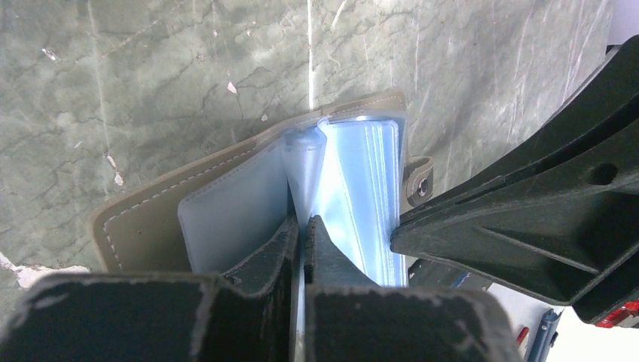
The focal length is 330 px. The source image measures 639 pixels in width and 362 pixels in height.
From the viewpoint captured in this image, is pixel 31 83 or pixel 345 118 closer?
pixel 31 83

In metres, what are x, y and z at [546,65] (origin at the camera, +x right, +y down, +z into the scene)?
(0.218, -0.112, 0.308)

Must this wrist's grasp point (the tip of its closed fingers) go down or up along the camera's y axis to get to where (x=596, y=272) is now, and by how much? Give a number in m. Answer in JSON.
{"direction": "down", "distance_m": 0.018}

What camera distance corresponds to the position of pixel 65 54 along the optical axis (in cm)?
8.8

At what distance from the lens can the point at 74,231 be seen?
0.100m

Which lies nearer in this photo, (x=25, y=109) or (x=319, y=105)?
(x=25, y=109)

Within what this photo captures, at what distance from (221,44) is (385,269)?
119mm

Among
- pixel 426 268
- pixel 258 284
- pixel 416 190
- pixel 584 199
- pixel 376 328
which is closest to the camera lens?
pixel 376 328

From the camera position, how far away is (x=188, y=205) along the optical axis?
10.1 cm

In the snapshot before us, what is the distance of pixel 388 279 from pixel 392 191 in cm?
4.7

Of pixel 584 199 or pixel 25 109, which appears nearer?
pixel 25 109

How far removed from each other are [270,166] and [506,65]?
0.753 ft

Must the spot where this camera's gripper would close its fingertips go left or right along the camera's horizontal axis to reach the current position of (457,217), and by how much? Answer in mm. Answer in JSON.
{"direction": "right", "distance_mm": 63}

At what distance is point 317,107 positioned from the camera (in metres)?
0.147

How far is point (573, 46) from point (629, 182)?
1.082 feet

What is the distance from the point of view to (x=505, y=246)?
0.465 feet

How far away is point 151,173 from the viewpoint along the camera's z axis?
0.110 m

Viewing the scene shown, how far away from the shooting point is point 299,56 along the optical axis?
0.135 m

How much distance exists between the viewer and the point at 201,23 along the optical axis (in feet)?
0.355

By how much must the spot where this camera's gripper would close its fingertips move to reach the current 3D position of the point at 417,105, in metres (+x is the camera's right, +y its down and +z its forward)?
(0.065, -0.064, 0.044)

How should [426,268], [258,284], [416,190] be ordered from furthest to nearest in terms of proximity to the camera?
[426,268] → [416,190] → [258,284]

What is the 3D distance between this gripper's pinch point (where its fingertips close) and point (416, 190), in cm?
8.9

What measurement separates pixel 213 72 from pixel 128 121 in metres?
0.033

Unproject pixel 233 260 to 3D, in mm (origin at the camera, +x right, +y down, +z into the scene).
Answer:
(-30, 28, 116)

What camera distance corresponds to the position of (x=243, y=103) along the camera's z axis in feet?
0.408

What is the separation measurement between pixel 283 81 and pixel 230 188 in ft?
0.168

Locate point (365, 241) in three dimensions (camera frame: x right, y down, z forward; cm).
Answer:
(2.2, 2.7, 15.0)
